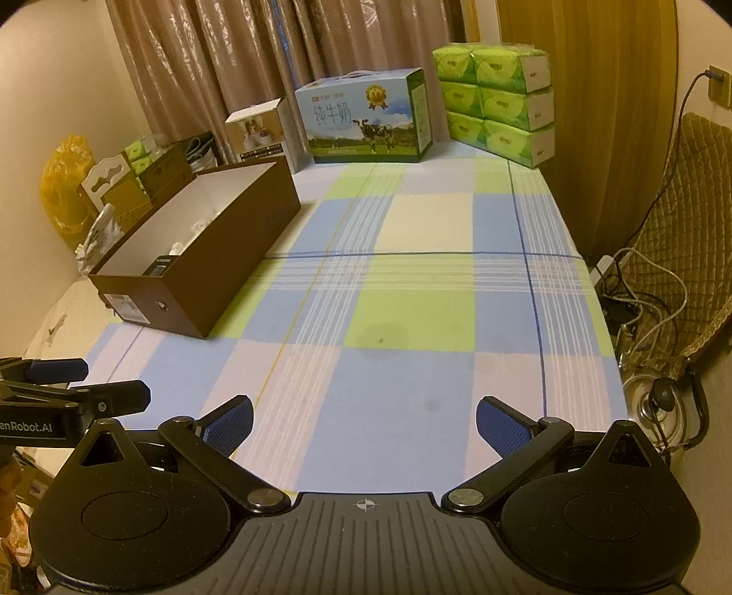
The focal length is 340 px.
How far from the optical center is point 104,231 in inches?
40.81

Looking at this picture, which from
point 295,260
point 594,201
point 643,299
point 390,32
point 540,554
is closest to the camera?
point 540,554

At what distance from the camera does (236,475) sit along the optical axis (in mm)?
64

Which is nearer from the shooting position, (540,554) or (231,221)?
(540,554)

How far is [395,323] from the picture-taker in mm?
405

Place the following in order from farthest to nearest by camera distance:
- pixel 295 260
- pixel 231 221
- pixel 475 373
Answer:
pixel 295 260 > pixel 231 221 > pixel 475 373

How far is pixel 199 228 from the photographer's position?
61.3cm

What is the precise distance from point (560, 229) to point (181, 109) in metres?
2.074

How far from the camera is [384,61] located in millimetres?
1218

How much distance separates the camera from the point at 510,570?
0.122ft

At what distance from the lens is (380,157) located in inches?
28.53

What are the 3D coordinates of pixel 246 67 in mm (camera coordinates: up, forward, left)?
(1266, 1329, 613)

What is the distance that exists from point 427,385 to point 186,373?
12.18 inches

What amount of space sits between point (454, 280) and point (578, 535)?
1.351 ft

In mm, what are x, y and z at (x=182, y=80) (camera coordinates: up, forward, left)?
(1332, 1386, 1040)

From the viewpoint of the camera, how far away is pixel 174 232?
2.040ft

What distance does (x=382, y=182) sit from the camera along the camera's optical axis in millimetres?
663

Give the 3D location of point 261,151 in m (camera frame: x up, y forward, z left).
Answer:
(0.394, 0.729, 0.251)

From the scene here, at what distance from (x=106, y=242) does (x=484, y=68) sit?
4.618 feet

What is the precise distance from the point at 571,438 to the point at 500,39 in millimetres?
834

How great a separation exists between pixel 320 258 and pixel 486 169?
399 mm

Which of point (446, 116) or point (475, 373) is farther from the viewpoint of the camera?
point (446, 116)

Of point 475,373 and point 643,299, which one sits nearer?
point 475,373
